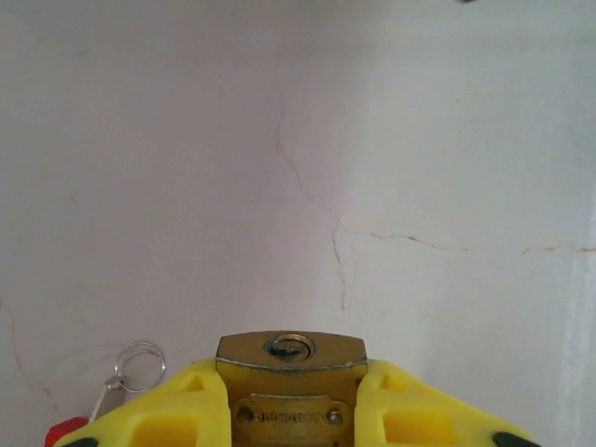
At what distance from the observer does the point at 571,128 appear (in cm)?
19.6

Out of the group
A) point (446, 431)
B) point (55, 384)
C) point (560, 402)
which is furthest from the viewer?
point (55, 384)

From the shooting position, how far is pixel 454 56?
210 mm

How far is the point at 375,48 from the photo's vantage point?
21.6 cm

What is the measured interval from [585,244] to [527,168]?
0.133 ft

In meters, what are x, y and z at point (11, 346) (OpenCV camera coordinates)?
(-0.144, 0.062, 0.210)

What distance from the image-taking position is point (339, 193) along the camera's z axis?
0.203 meters

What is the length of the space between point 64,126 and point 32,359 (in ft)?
0.402

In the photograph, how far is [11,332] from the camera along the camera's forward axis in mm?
211

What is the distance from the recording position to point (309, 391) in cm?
8.1

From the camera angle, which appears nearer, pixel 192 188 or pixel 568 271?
pixel 568 271

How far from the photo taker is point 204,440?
0.063 m

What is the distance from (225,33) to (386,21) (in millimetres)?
84

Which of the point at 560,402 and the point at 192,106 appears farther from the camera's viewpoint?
the point at 192,106

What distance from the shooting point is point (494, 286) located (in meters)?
0.186

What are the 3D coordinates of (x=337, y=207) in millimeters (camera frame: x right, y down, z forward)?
(19, -7, 202)

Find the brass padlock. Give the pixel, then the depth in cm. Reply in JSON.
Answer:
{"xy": [290, 407], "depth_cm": 8.1}
